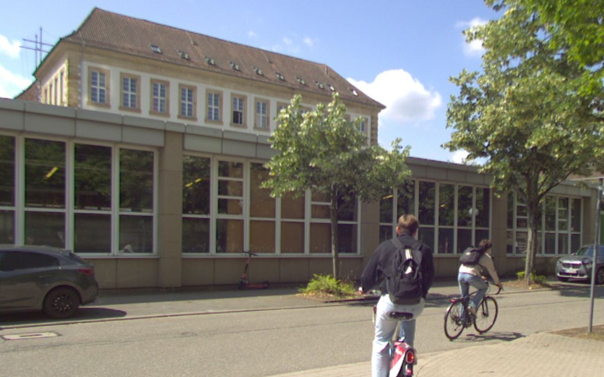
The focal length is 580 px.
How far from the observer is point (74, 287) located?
12298 mm

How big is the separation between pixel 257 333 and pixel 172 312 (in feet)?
12.8

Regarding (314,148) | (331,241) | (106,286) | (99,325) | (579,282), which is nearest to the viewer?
(99,325)

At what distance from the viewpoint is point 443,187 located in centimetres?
2346

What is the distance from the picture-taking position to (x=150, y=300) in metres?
17.2

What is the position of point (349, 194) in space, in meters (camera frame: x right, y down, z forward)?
(1.39, 0.17, 16.72)

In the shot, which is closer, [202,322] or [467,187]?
[202,322]

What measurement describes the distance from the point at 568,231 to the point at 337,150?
18.8 m

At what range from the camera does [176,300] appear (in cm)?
1722

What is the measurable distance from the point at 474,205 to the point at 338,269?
26.3 feet

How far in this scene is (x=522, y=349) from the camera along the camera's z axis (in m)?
9.47

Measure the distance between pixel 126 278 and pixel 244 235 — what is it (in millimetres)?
3978

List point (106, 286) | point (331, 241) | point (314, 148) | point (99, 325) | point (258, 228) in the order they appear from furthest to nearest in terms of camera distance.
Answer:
point (331, 241) → point (258, 228) → point (106, 286) → point (314, 148) → point (99, 325)

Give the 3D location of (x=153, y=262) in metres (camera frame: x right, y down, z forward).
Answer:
(-4.32, 2.12, 17.43)

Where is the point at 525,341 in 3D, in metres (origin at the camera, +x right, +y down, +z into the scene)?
(4.34, 2.88, 10.71)

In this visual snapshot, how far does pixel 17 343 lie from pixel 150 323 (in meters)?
3.08

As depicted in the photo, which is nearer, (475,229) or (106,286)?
(106,286)

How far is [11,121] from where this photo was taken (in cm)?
1529

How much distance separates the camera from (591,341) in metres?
9.78

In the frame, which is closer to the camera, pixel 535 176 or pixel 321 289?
pixel 321 289

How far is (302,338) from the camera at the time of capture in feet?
35.6

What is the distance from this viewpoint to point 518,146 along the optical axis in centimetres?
2014

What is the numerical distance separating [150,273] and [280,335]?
709cm
